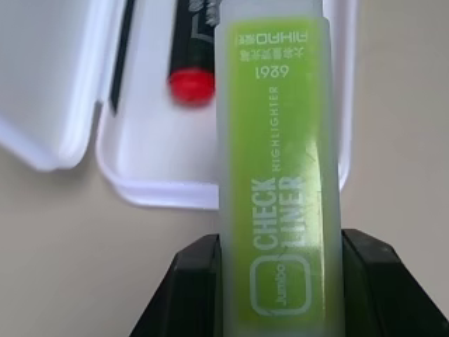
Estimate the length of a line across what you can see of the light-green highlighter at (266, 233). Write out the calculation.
Actual size ≈ 2.4 cm
Endpoints: (221, 234), (340, 232)
Size in the image = √((340 - 221)² + (234 - 232)²) = 119 px
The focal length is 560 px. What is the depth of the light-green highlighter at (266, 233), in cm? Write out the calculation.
Depth = focal length · actual size / size in the image = 560 · 2.4 / 119 = 11.3 cm
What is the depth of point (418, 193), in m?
0.187
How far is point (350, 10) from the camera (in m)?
0.208
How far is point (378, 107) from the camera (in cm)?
19.9
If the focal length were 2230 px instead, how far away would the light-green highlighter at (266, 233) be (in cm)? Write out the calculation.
Depth = focal length · actual size / size in the image = 2230 · 2.4 / 119 = 45.0 cm
